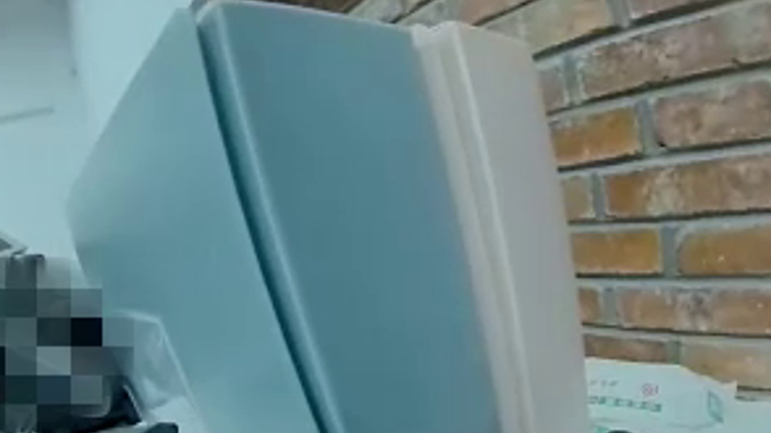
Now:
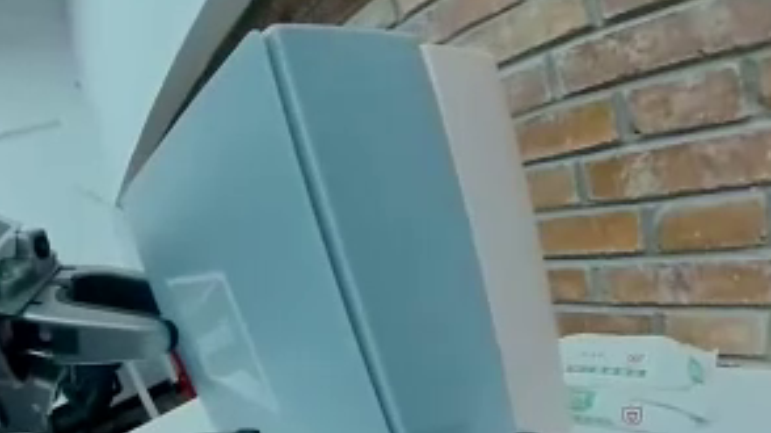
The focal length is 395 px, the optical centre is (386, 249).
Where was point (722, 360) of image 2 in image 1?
[740, 393]
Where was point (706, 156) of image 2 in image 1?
[736, 174]
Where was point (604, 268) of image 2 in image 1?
[618, 290]
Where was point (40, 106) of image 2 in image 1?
[34, 92]
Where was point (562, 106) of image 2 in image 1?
[580, 112]
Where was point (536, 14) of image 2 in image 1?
[555, 11]
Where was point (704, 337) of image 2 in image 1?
[721, 367]
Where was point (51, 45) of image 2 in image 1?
[47, 31]
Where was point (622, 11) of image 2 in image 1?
[652, 12]
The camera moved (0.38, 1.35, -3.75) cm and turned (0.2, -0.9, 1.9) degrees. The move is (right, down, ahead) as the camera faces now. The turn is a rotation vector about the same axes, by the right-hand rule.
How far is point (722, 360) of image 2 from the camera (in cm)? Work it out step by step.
Match in image 1: (740, 393)
Lens distortion: too large to triangulate
Depth ≈ 33.9 cm
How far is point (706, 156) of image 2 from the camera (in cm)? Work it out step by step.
Match in image 1: (736, 174)
Lens distortion: too large to triangulate
Depth ≈ 30.5 cm
